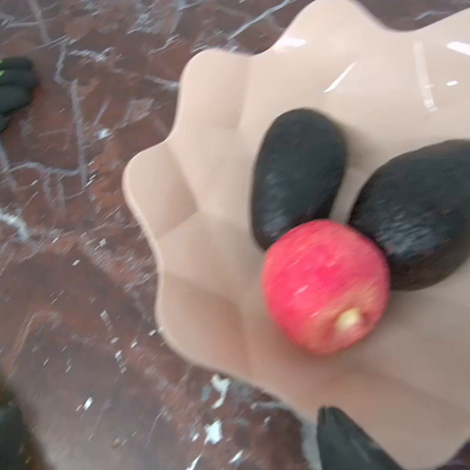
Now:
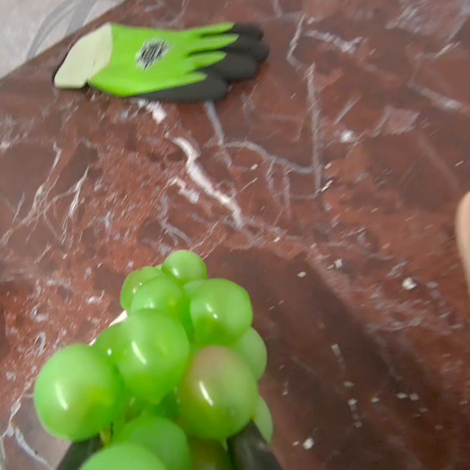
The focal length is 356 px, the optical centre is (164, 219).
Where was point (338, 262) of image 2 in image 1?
[103, 242]
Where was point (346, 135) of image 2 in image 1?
[103, 132]
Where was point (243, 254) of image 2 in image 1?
[29, 263]
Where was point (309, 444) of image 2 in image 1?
[88, 403]
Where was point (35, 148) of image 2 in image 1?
out of view
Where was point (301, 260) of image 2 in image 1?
[75, 250]
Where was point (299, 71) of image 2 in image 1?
[65, 87]
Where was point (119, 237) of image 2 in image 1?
out of view
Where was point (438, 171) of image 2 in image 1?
hidden
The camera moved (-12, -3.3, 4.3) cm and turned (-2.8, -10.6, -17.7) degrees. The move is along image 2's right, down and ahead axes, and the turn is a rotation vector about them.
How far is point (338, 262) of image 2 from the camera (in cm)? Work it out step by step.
In image 1: (103, 242)
Lens distortion: small
With the camera's turn undone = (103, 242) rotated by (2.8, 10.6, 17.7) degrees = (167, 215)
Disparity in x = 167 - 338 = -171 px
Pixels from centre = 167 - 164 = 3 px
Depth = (focal length * move right - pixels from centre * move ahead) / disparity = (356 * (-12) - 3 * 4.3) / (-171) = (-4272 - 12.9) / (-171) = -4284.9 / (-171) = 25.1 cm
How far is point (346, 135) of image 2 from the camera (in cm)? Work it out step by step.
In image 1: (103, 132)
Lens distortion: small, but non-square pixels can throw off triangulation
Estimated depth ~ 29.9 cm
